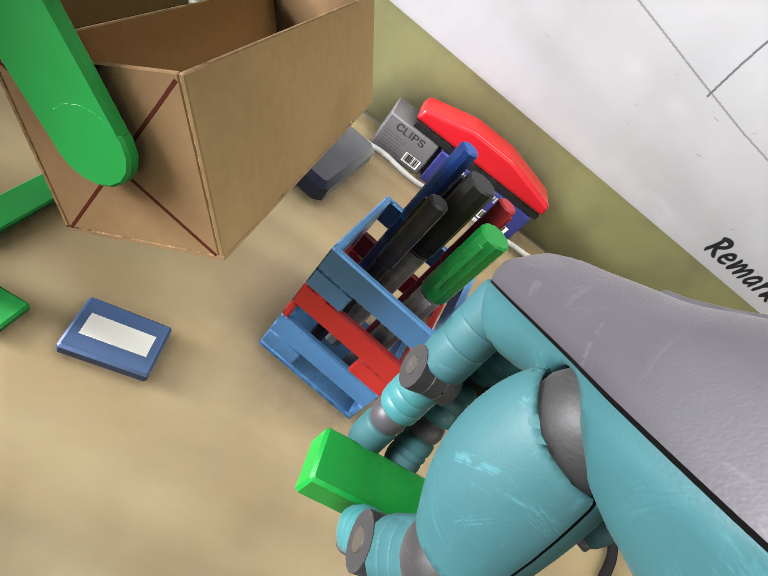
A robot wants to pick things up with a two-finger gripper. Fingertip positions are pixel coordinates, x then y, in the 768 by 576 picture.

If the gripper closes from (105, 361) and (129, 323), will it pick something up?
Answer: No

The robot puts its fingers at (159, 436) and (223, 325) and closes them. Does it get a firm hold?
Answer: No

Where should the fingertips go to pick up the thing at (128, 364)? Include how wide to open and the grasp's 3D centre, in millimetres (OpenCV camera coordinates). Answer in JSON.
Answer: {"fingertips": [[90, 389], [138, 300]], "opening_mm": 53, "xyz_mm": [-129, 26, 220]}

